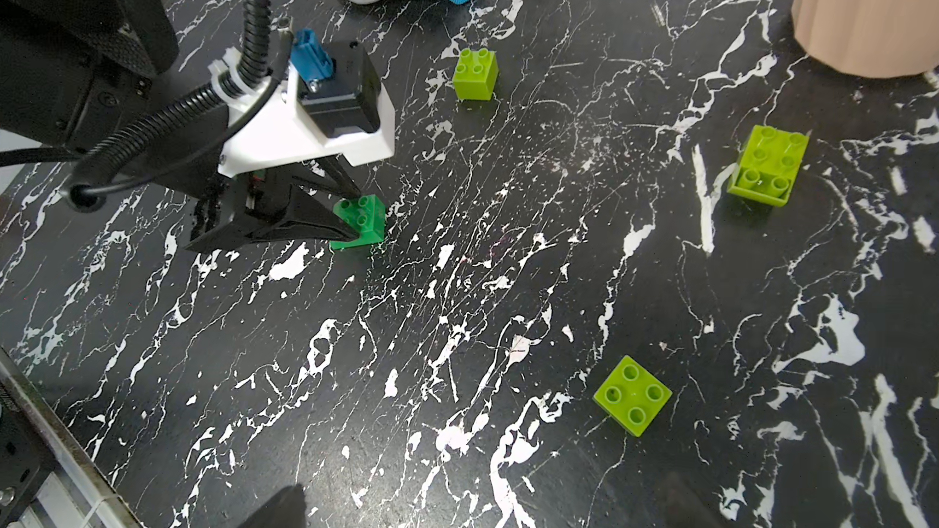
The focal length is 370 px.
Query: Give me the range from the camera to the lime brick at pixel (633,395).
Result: That's 21.5 cm.
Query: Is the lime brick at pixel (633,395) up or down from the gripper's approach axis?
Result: Shift down.
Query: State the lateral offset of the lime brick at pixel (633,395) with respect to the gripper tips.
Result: 8.4 cm right, roughly.
